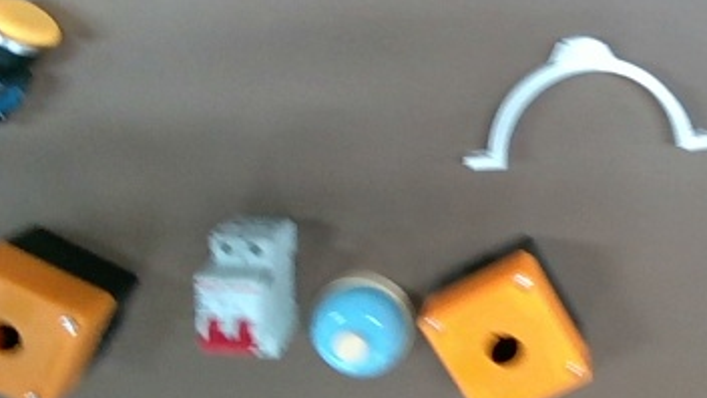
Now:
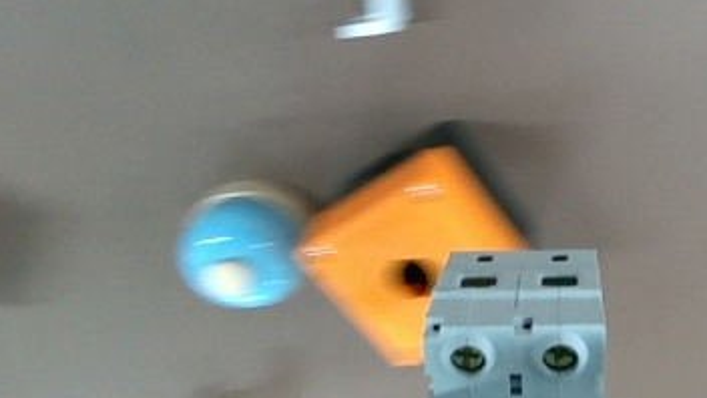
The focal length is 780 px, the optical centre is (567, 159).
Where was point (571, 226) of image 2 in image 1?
[612, 322]
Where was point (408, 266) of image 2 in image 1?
[499, 342]
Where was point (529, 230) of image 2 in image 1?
[579, 323]
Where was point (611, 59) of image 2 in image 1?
[653, 197]
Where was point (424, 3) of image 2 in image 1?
[522, 148]
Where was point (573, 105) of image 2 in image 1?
[622, 229]
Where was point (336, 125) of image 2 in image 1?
[442, 234]
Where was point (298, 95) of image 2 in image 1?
[417, 209]
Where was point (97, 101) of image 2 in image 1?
[262, 204]
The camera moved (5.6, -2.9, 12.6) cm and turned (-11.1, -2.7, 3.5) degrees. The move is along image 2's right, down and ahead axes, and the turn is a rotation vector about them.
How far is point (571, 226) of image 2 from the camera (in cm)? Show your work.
Match in image 1: (612, 322)
Lens distortion: small
Corrected for the turn = (612, 322) rotated by (11.1, 2.7, -3.5) degrees = (653, 165)
Parallax in x = 653 - 571 = 82 px
Pixels from centre = 653 - 567 = 86 px
Depth = (focal length × move right - pixels from centre × move ahead) / parallax = (780 × 5.6 - 86 × 12.6) / 82 = (4368 - 1083.6) / 82 = 3284.4 / 82 = 40.1 cm
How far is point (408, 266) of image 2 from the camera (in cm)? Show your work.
Match in image 1: (499, 342)
Lens distortion: small
Corrected for the turn = (499, 342) rotated by (11.1, 2.7, -3.5) degrees = (544, 190)
Parallax in x = 544 - 408 = 136 px
Pixels from centre = 544 - 567 = -23 px
Depth = (focal length × move right - pixels from centre × move ahead) / parallax = (780 × 5.6 - (-23) × 12.6) / 136 = (4368 - (-289.8)) / 136 = 4657.8 / 136 = 34.2 cm
